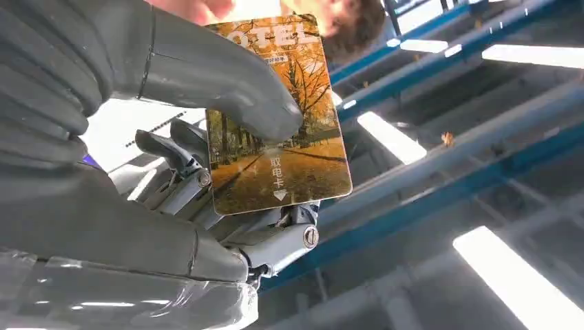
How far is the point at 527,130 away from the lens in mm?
2190

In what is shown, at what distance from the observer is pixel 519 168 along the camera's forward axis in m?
2.094

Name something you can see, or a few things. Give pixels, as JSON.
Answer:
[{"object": "card", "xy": [281, 169]}]

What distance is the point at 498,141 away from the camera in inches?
87.53
